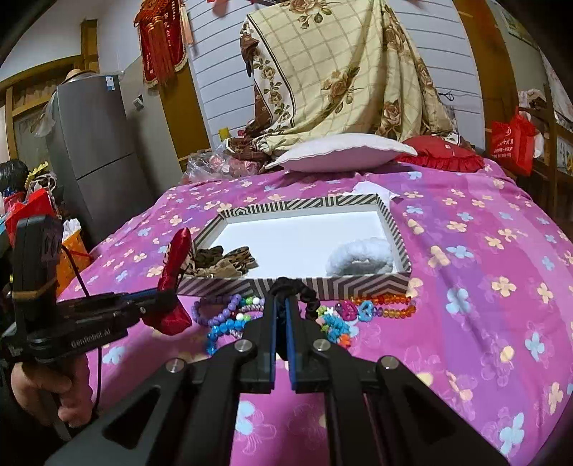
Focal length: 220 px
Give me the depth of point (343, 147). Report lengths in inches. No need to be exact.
21 in

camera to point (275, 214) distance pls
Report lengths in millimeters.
448 mm

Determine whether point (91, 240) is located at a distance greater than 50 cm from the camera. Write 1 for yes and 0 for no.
1

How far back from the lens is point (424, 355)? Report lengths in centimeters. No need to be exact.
15 cm

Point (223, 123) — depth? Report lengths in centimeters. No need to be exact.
124 cm

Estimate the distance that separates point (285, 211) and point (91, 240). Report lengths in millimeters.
1387 mm

